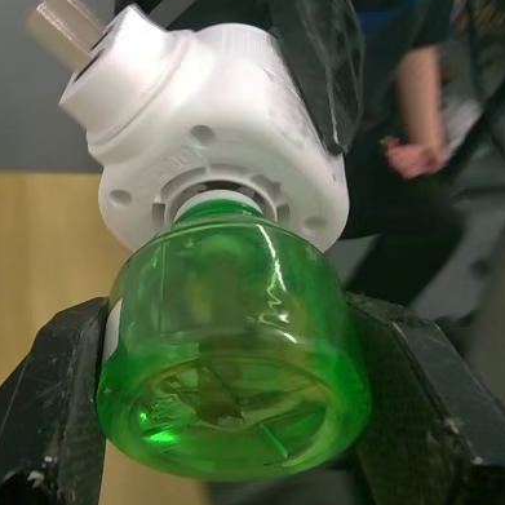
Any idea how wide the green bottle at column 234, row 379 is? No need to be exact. Roughly 0.04 m.
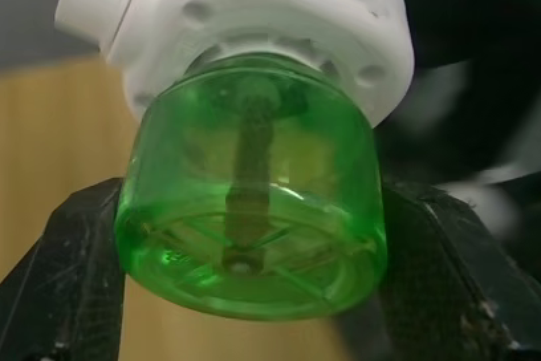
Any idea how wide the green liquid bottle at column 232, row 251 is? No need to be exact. Roughly 0.04 m.
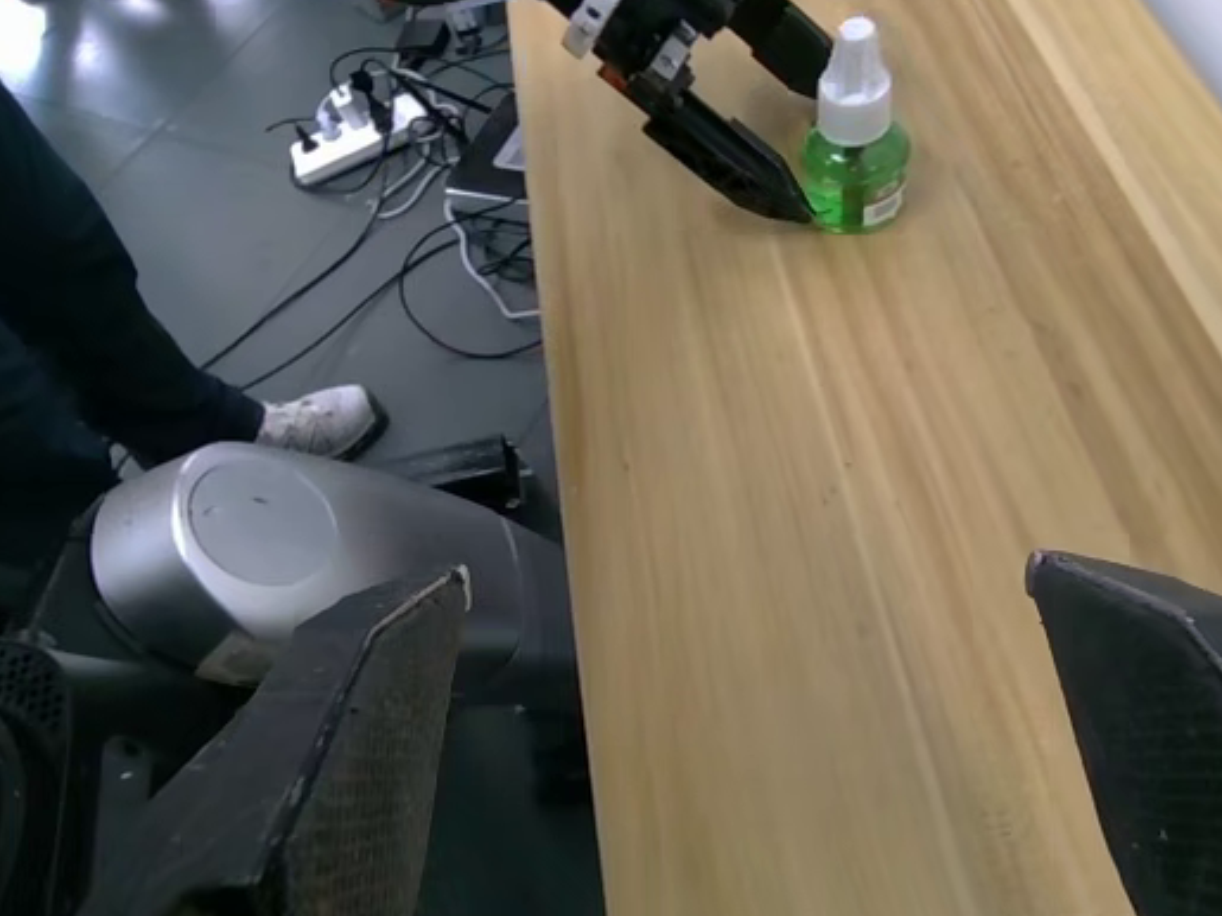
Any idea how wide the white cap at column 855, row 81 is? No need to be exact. Roughly 0.03 m.
